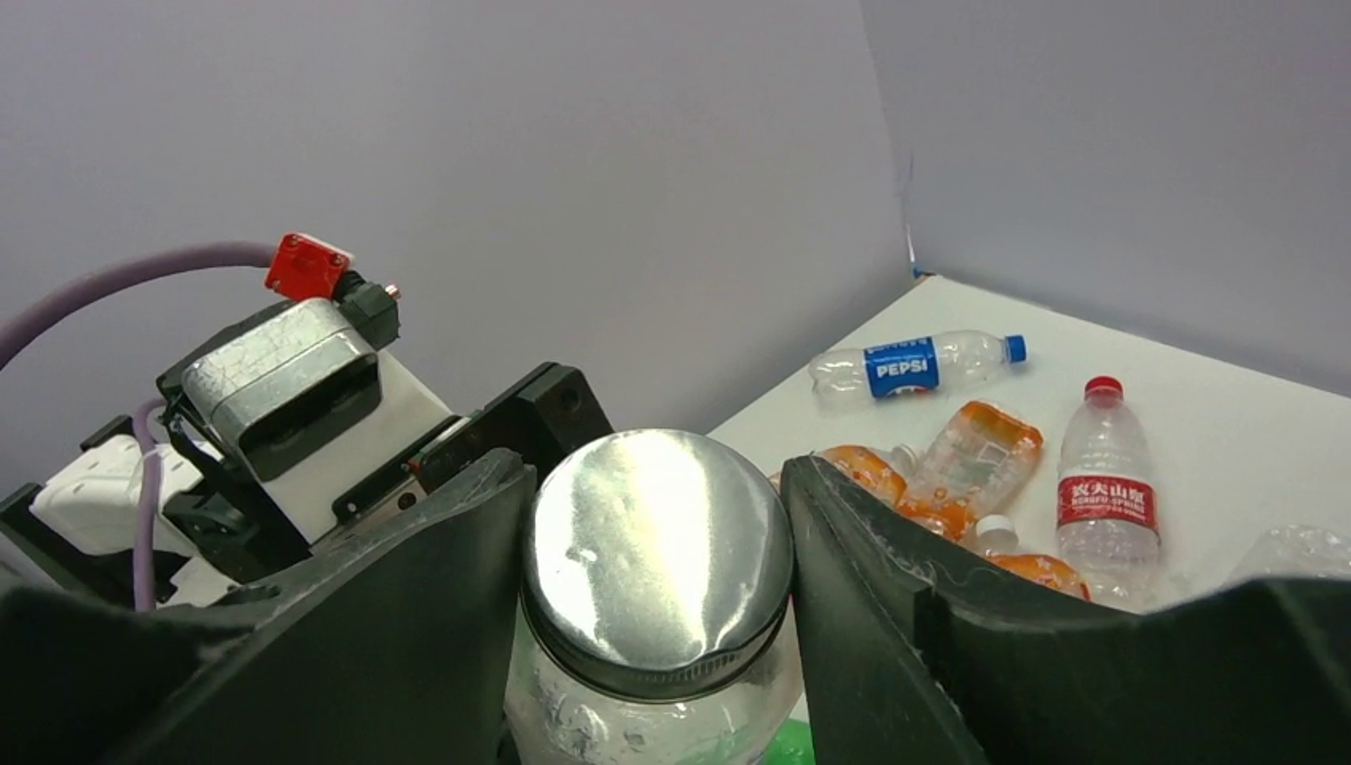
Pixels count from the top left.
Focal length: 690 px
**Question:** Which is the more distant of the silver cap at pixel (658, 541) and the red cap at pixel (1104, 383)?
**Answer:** The red cap.

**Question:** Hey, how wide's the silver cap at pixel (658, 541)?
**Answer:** 0.046 m.

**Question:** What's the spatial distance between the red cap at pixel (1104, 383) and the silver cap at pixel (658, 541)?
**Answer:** 0.680 m.

